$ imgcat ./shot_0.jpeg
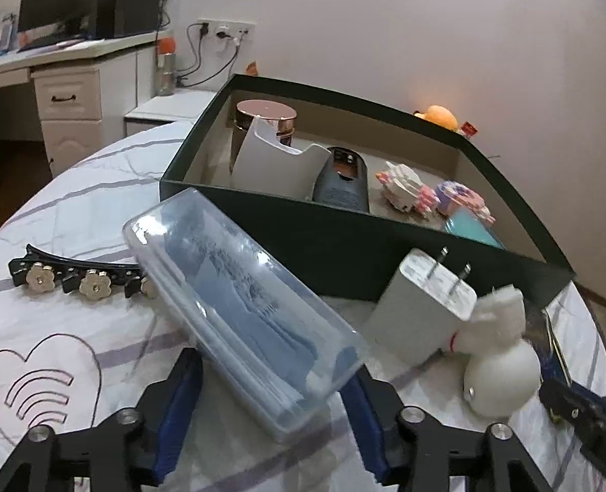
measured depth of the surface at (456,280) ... 13.1 centimeters
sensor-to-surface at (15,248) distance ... 12.9 centimeters
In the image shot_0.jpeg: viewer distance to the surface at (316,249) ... 14.6 centimeters
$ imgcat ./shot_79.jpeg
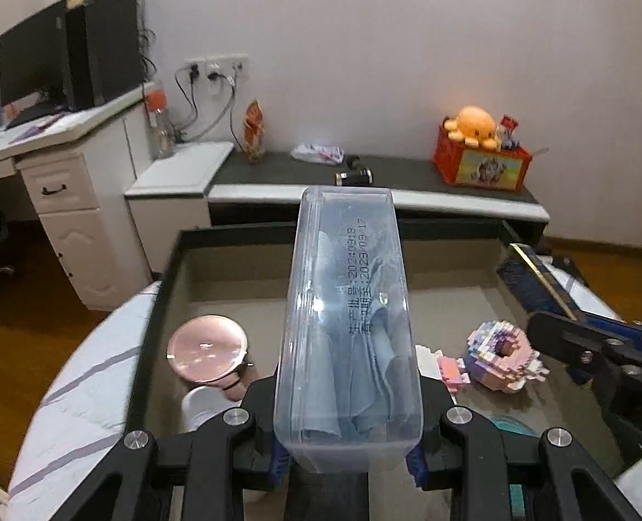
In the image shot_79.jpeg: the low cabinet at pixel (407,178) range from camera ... 113.7 centimeters
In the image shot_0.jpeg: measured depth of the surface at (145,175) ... 21.0 centimeters
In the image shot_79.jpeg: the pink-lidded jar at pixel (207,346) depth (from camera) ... 17.3 centimeters
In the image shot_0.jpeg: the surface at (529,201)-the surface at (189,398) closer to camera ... the surface at (189,398)
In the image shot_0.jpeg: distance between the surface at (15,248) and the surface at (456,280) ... 24.0 centimeters
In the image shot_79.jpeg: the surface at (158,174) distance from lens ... 106.3 centimeters
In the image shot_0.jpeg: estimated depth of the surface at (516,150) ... 131.1 centimeters
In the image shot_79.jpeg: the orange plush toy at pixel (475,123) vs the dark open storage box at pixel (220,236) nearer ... the dark open storage box
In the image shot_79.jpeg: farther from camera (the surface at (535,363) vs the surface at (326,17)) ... the surface at (326,17)
